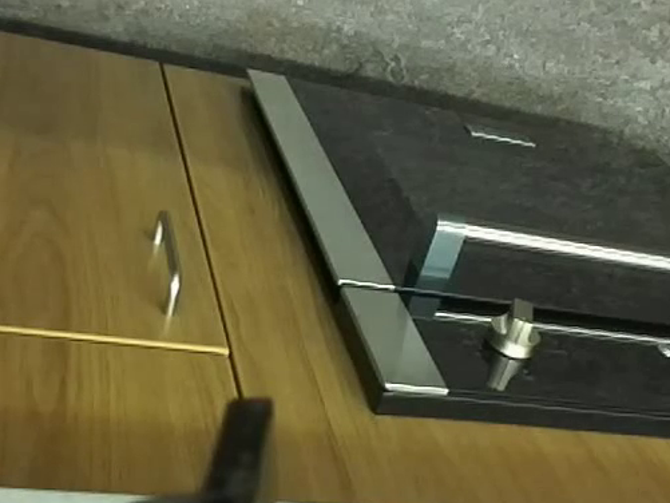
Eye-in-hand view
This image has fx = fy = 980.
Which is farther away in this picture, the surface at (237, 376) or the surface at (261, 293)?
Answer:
surface at (261, 293)
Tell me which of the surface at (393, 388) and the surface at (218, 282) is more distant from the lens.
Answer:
surface at (218, 282)
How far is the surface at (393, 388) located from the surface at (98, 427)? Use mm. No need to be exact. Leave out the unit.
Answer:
188
